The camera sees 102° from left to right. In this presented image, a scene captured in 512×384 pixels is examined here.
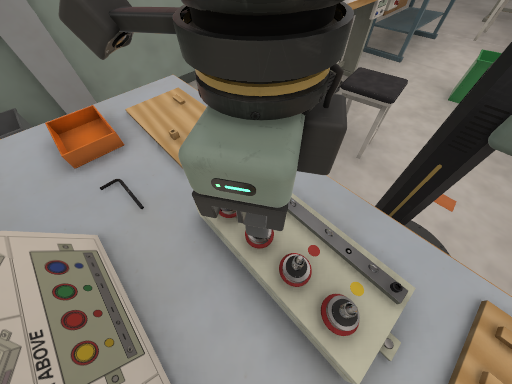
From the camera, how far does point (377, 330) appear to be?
8.16 inches

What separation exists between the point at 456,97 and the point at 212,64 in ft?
8.73

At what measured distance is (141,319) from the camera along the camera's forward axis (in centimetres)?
24.9

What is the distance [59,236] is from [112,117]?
13.77 inches

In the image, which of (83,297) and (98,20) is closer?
(98,20)

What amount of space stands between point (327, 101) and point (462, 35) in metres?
4.43

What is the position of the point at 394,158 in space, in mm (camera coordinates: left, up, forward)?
(-992, 240, 1475)

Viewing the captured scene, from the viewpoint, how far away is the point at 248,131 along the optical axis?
0.272 feet

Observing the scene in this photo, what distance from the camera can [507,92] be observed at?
335 mm

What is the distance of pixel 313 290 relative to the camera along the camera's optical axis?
0.756ft

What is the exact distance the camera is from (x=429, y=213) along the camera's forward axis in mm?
1205

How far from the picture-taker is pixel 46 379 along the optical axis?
0.16 meters

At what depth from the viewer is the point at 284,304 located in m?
0.23

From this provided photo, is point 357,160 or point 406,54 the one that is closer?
point 357,160

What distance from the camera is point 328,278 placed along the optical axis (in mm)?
238

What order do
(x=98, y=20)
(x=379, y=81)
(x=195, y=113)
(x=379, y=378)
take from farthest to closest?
(x=379, y=81)
(x=195, y=113)
(x=379, y=378)
(x=98, y=20)

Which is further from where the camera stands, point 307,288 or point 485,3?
point 485,3

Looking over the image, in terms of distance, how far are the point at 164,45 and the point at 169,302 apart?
7.489 feet

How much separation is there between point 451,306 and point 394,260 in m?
0.07

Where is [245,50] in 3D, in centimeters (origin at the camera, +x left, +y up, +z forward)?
(0.3, 4.3, 6.3)

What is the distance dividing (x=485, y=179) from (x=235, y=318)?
189.0 centimetres

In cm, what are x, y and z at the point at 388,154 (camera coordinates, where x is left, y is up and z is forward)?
(-96.5, 27.3, 150.0)

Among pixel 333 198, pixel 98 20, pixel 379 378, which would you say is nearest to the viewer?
pixel 98 20
